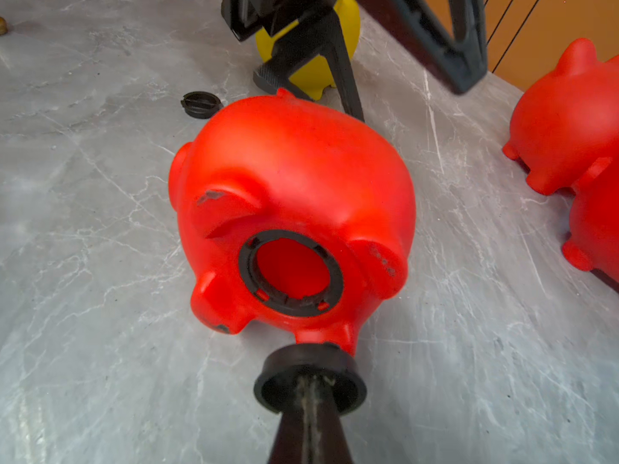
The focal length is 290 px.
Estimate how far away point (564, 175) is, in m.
0.28
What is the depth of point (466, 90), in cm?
10.3
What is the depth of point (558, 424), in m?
0.16
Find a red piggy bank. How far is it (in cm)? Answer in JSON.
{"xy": [292, 188], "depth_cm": 9.0}
